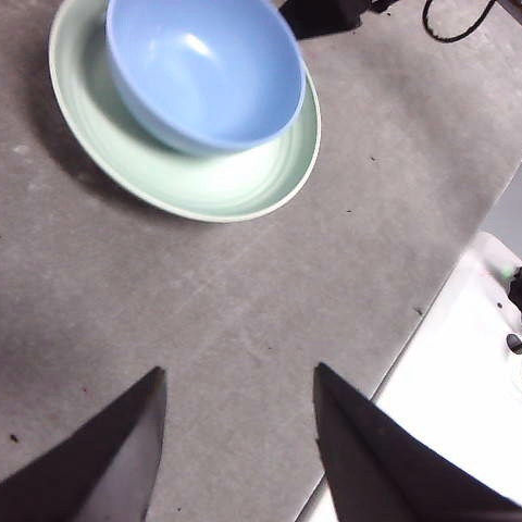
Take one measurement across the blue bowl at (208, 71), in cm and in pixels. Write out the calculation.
Real size ≈ 14.7 cm
Opposite edges: (113, 77), (305, 77)
Size in pixels = 305 - 113 = 192 px
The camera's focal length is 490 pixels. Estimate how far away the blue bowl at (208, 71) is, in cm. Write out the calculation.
Distance from the camera = focal length * real size / size in pixels = 490 * 14.7 / 192 = 37.5 cm
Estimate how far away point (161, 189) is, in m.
0.37
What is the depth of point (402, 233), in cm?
46.5
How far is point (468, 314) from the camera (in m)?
0.45
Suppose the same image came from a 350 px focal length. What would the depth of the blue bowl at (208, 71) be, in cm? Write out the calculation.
Distance from the camera = focal length * real size / size in pixels = 350 * 14.7 / 192 = 26.8 cm
